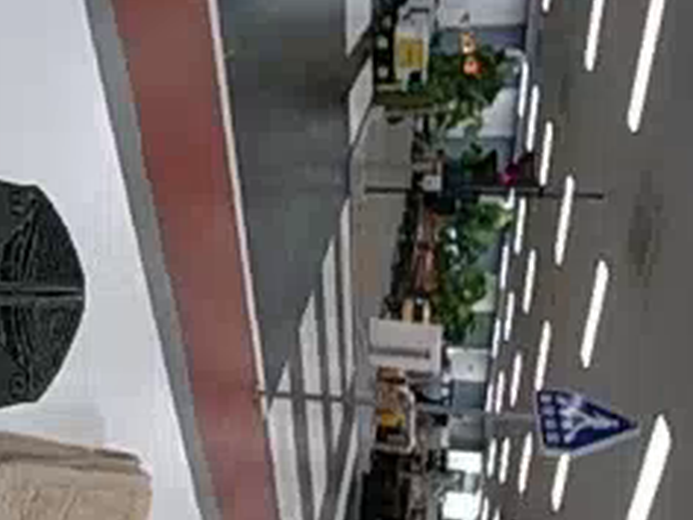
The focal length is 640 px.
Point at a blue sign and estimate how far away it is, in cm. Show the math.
Location: (579, 421)
Edge pixels: (538, 423), (632, 423)
Size in the image = 632 - 538 = 94 px
True size: about 46.1 cm
Distance from the camera = focal length * true size / size in the image = 640 * 46.1 / 94 = 313.9 cm
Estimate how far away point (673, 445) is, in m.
4.58
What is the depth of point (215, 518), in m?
3.07
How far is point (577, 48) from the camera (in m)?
8.71
